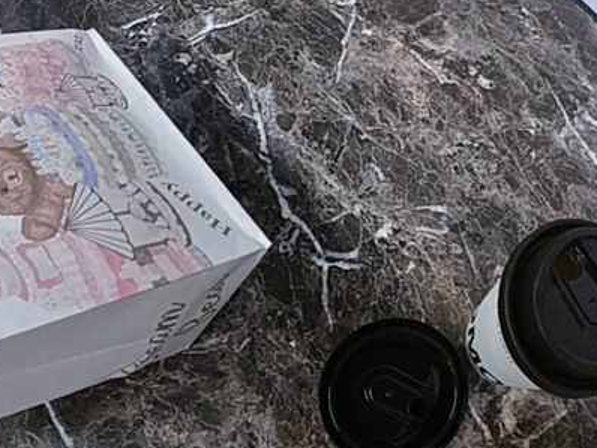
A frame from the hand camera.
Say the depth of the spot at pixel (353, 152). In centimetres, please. 38.3
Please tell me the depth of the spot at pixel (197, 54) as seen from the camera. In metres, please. 0.421
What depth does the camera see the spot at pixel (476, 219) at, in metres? 0.362
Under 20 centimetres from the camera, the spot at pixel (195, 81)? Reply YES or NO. NO
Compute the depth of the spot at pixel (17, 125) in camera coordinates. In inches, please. 8.7
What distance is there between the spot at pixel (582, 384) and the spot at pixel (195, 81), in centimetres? 35.3
